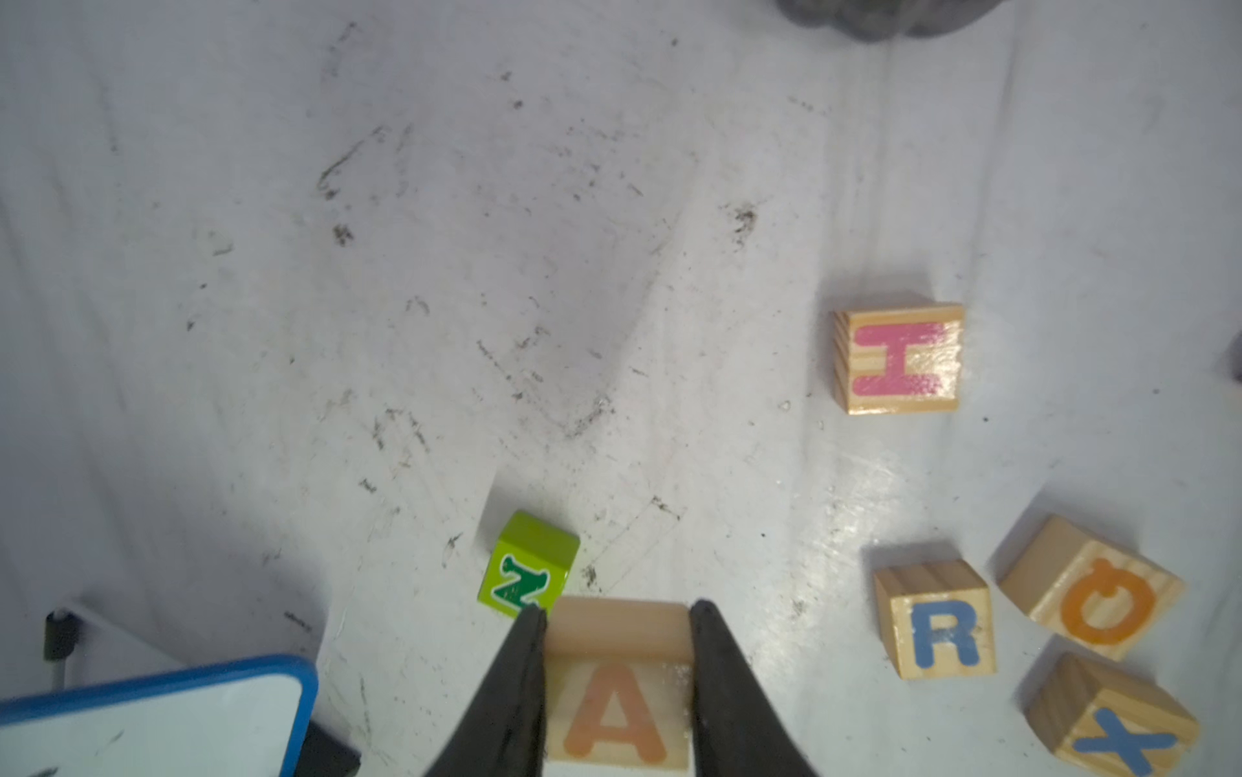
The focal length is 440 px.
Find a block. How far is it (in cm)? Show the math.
Location: (1089, 589)
Edge pixels: (1067, 637), (1113, 544)
Span in pixels = √((1113 - 1067)² + (637 - 544)²) = 104 px
Actual span ≈ 3.0 cm
Depth = focal length × actual span / span in pixels = 440 × 3.0 / 104 = 12.7 cm
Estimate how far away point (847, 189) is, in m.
0.132
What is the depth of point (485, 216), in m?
0.153
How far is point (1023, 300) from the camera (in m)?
0.130
